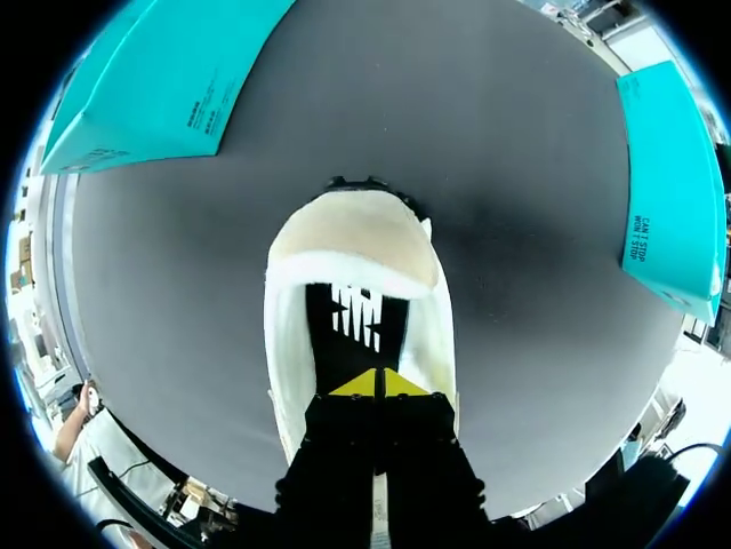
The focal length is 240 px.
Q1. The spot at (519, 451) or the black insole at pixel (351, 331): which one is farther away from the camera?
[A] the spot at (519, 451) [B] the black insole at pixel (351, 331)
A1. A

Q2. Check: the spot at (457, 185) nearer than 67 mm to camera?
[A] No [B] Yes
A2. A

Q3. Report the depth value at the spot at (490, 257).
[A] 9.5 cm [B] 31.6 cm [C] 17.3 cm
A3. C

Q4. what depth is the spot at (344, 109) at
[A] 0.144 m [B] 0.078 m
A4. A

